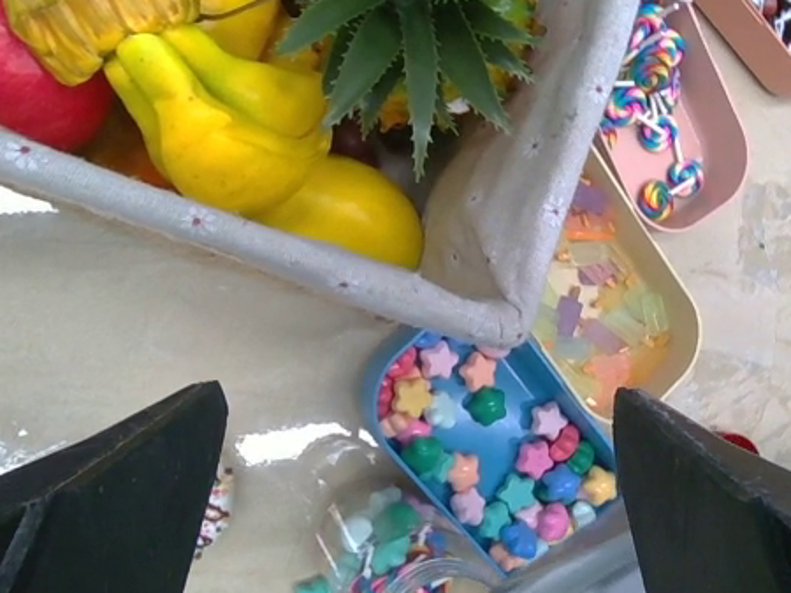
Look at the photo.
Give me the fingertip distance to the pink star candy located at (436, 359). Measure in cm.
25.0 centimetres
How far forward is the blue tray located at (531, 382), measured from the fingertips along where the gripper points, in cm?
16.2 centimetres
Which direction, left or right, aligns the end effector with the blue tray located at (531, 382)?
right
